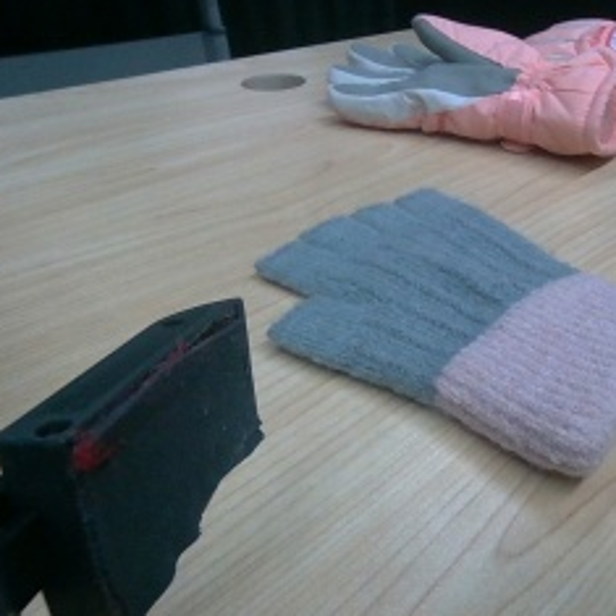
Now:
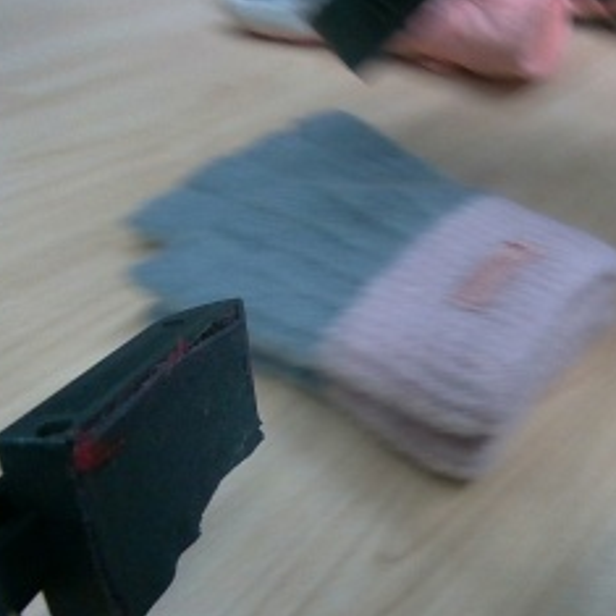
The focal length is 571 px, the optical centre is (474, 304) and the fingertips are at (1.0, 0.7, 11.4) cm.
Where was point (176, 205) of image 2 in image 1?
[291, 255]
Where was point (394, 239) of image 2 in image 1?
[493, 301]
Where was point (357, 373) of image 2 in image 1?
[474, 411]
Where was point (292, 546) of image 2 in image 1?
[413, 540]
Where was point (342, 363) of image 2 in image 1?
[459, 402]
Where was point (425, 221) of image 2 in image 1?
[521, 287]
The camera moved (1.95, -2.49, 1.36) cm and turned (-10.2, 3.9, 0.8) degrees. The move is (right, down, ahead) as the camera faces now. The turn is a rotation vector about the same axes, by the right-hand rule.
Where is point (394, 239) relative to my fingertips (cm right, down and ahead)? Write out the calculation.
In image 1: (493, 301)
Lens distortion: small
Corrected for the turn = (493, 301) rotated by (10.2, -3.9, -0.8) degrees = (453, 198)
Disparity in x = 453 − 394 = 59 px
Pixels from centre = 453 − 474 = -21 px
Depth = (focal length × move right − pixels from centre × move ahead) / disparity = (571 × 1.95 − (-21) × 1.36) / 59 = (1113.45 − (-28.56)) / 59 = 1142.01 / 59 = 19.4 cm
Right of the camera = (x − centre x) × depth / focal length = (394 − 474) × 19.4 / 571 = -2.7 cm
Down from the camera = (y − centre y) × depth / focal length = (239 − 304) × 19.4 / 571 = -2.2 cm
From the fingertips = (right, down, depth) − fingertips = (-2.7, -2.2, 19.4) − (1.0, 0.7, 11.4) = (-3.7, -2.9, 8.0) cm
Between the fingers? no
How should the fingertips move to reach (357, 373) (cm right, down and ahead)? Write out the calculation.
In image 1: (474, 411)
Lens distortion: small
Corrected for the turn = (474, 411) rotated by (10.2, -3.9, -0.8) degrees = (436, 308)
Disparity in x = 436 − 357 = 79 px
Pixels from centre = 436 − 474 = -38 px
Depth = (focal length × move right − pixels from centre × move ahead) / disparity = (571 × 1.95 − (-38) × 1.36) / 79 = (1113.45 − (-51.68)) / 79 = 1165.13 / 79 = 14.7 cm
Right of the camera = (x − centre x) × depth / focal length = (357 − 474) × 14.7 / 571 = -3.0 cm
Down from the camera = (y − centre y) × depth / focal length = (373 − 304) × 14.7 / 571 = 1.8 cm
From the fingertips = (right, down, depth) − fingertips = (-3.0, 1.8, 14.7) − (1.0, 0.7, 11.4) = (-4.0, 1.1, 3.3) cm
Between the fingers? no
